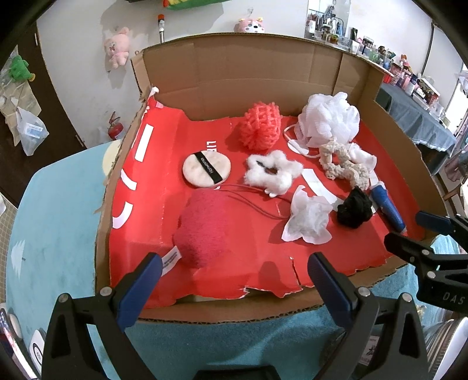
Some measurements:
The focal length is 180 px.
[INFO] width of the pink plush in scene (inches): 1.7
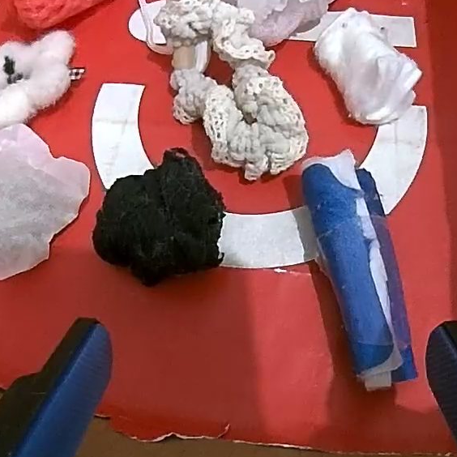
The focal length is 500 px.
[INFO] width of the blue cloth in scene (inches): 0.9
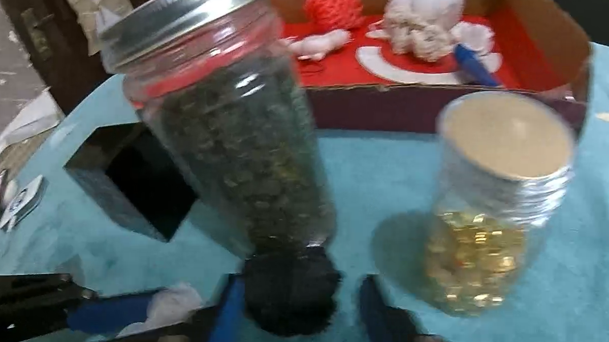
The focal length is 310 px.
[INFO] width of the black fluffy ball in scene (inches): 1.4
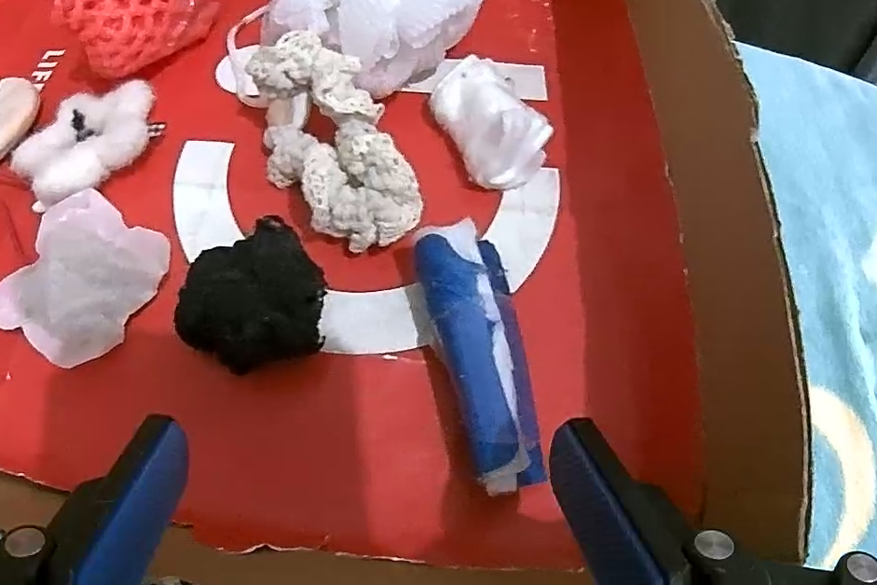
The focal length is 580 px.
[INFO] width of the blue roll in scene (inches): 0.8
